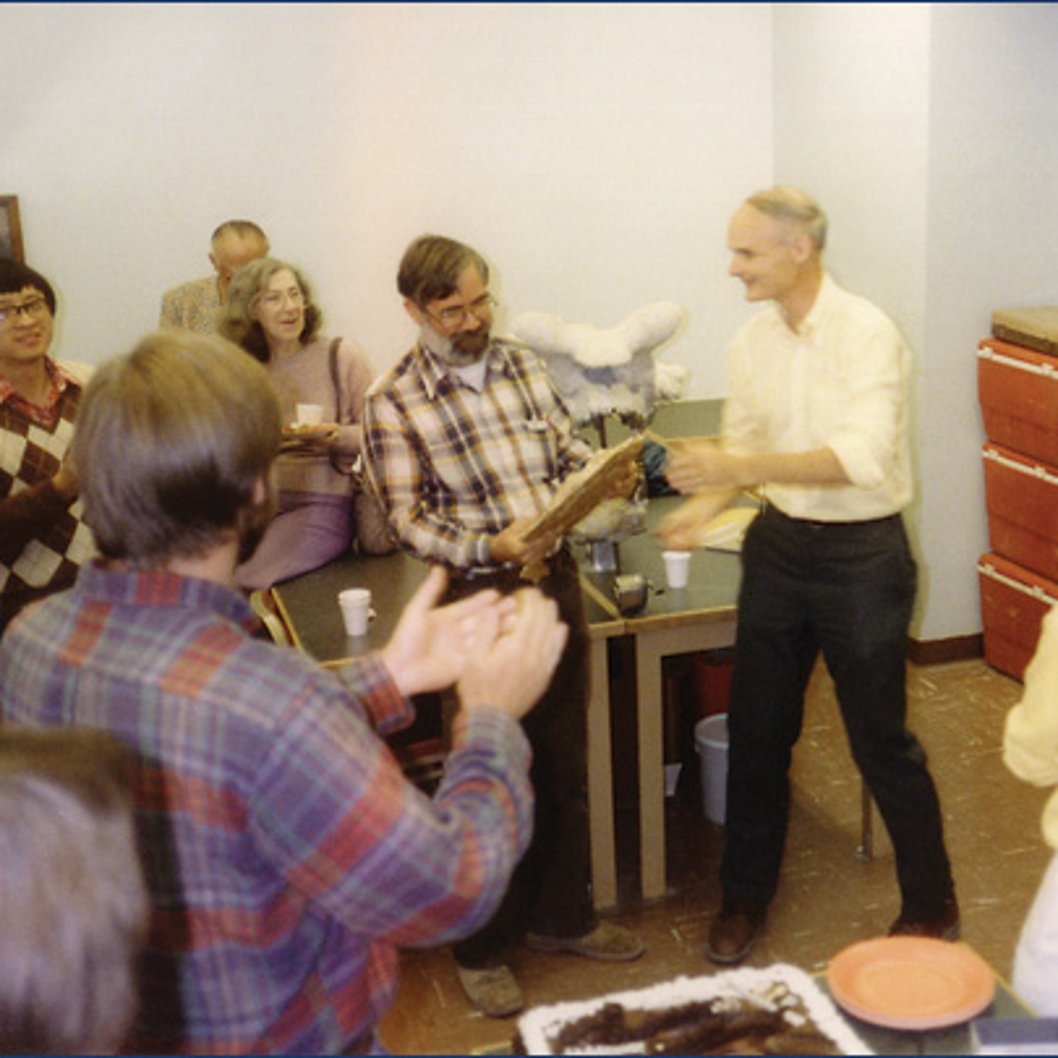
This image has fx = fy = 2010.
Question: Tell me whether the man in white shirt located at (816,560) is closer to the camera than point (293,719).
a) Yes
b) No
Answer: b

Question: If I'm looking through this camera, how far away is the beige shoe located at (594,944)?
a) 2.38 m
b) 0.60 m
c) 4.73 m
d) 1.20 m
Answer: c

Question: Quick one: the man with beard and glasses located at (474,523) or point (583,137), which is farther out from the camera?
a) the man with beard and glasses located at (474,523)
b) point (583,137)
Answer: a

Question: Tell me the distance from the camera to point (824,787).
a) 5.38 m
b) 11.22 m
c) 23.41 m
Answer: a

Question: For this image, is point (1035,9) less than 1.6 m away from the camera?
a) No
b) Yes
Answer: a

